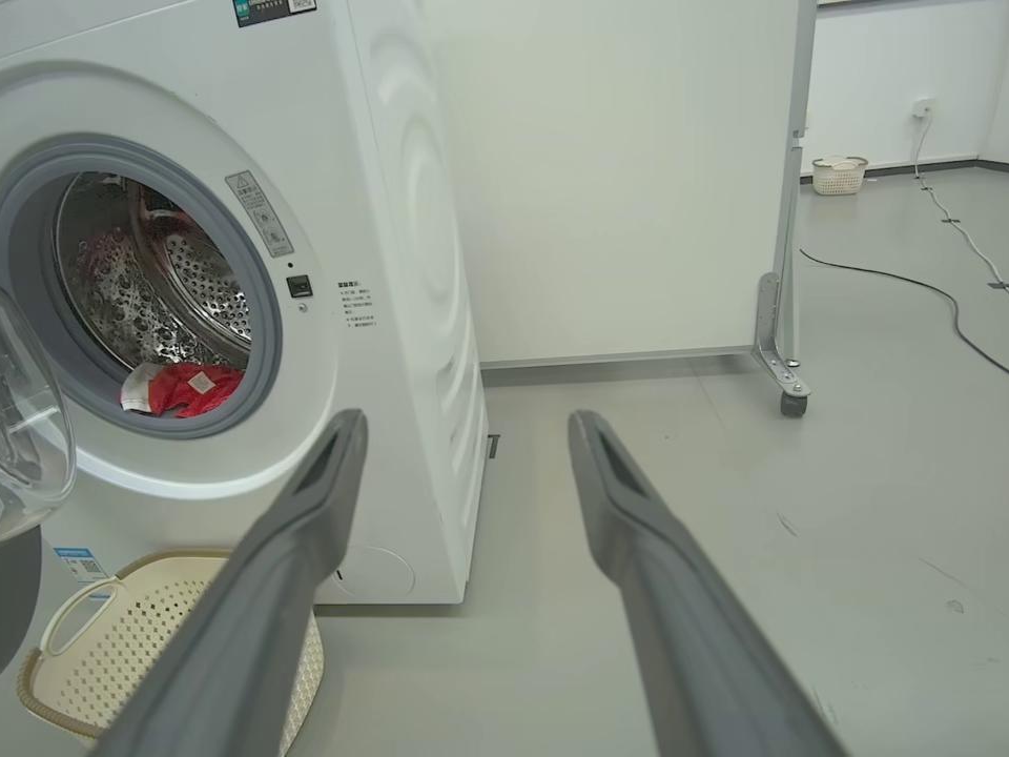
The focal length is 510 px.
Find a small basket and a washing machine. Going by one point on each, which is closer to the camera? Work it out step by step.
Small basket: at (81, 679), depth ≈ 57.3 cm
Washing machine: at (169, 159), depth ≈ 44.5 cm
Depths: 44.5 < 57.3
Closer: washing machine
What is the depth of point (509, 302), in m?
1.001
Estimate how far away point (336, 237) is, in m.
0.452
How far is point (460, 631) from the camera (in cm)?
64.0
